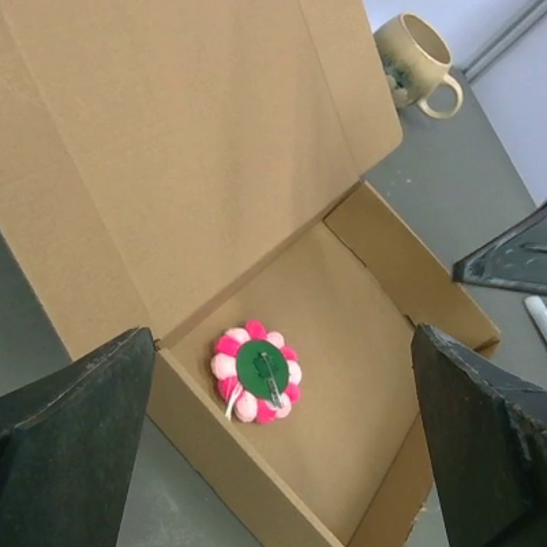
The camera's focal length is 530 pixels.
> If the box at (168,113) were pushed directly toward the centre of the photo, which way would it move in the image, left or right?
Right.
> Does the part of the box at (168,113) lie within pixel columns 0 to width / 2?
Yes.
